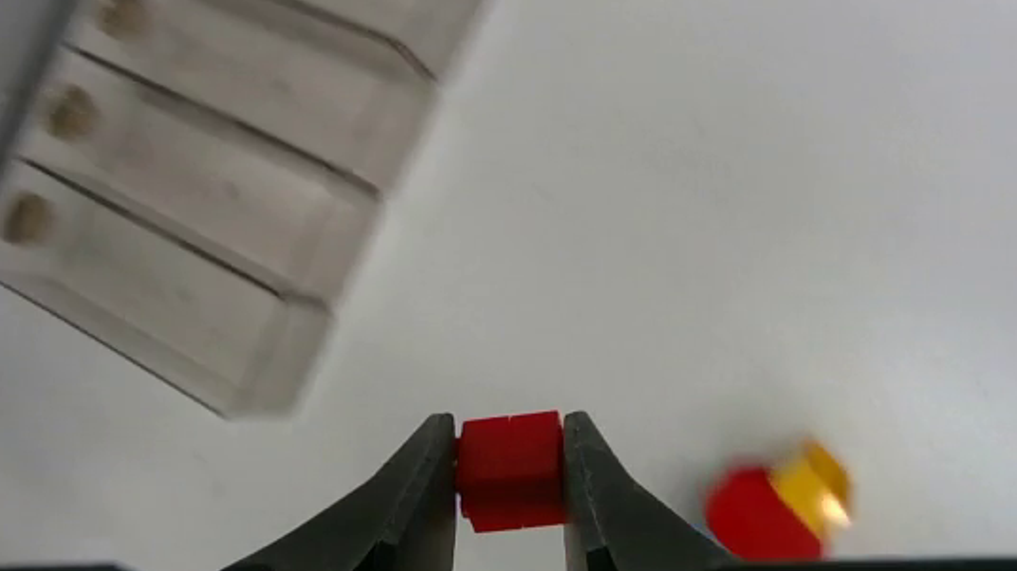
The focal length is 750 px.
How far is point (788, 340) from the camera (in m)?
0.411
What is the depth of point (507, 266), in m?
0.456
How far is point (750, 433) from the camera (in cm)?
41.1
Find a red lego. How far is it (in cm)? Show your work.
Location: (509, 467)
Edges: (505, 415), (517, 528)
Apparent size = √((517 - 505)² + (528 - 415)²) = 114 px
Real size ≈ 2.0 cm
Distance = focal length · real size / apparent size = 750 · 2.0 / 114 = 13.2 cm
